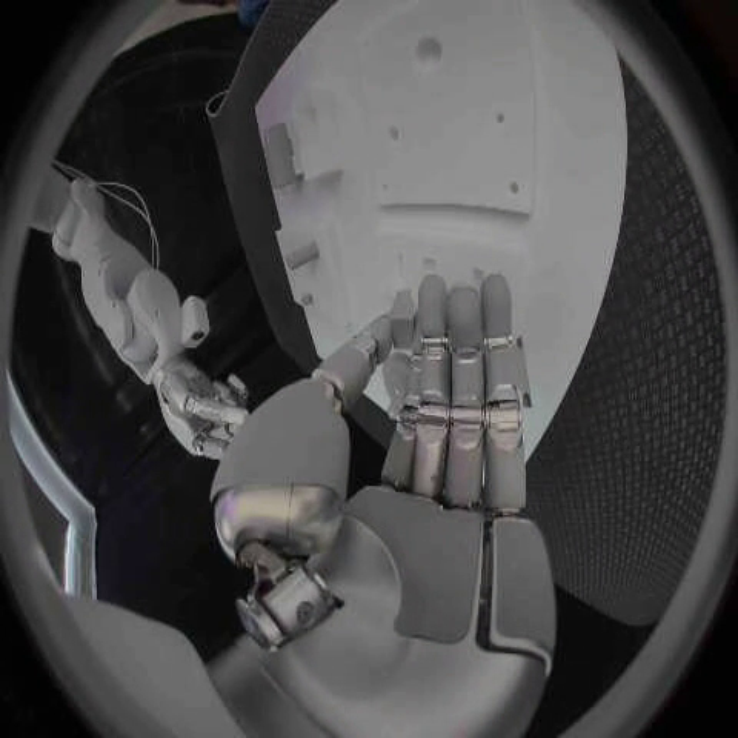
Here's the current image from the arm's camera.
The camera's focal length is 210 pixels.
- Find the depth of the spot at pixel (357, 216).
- 17 centimeters
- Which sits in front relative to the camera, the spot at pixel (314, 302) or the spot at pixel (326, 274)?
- The spot at pixel (326, 274)
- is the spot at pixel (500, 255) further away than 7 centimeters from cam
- Yes
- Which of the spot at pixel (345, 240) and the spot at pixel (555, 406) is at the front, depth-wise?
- The spot at pixel (555, 406)
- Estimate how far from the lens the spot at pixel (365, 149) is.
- 13 centimeters
